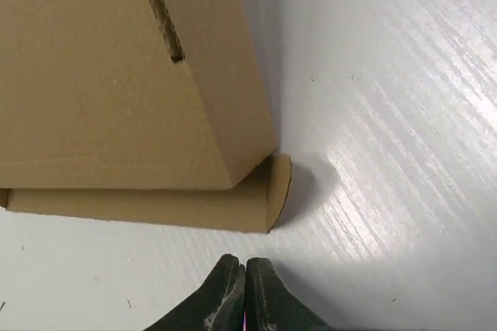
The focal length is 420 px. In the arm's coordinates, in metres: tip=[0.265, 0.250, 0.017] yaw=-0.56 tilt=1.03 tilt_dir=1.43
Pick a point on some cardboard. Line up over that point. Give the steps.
Cardboard: pixel (246, 208)
Going straight down, the gripper lands at: (260, 263)
Gap right in the picture ≈ -0.003 m
Gap up in the picture ≈ 0.020 m
Picture right, in the arm's axes = (cos(yaw), sin(yaw)) = (cos(-0.56), sin(-0.56)) = (0.847, -0.531)
Picture up, in the arm's axes = (-sin(yaw), cos(yaw)) = (0.531, 0.847)
Move = gap right · picture right + gap up · picture up = -0.003 · (0.847, -0.531) + 0.020 · (0.531, 0.847) = (0.008, 0.019) m
Goal = tip + move = (0.265, 0.250) + (0.008, 0.019) = (0.273, 0.269) m
Distance to move = √(0.008² + 0.019²) = 0.021 m
Lined up before moving (within 0.02 m)? 0.021 ≥ 0.02, so no
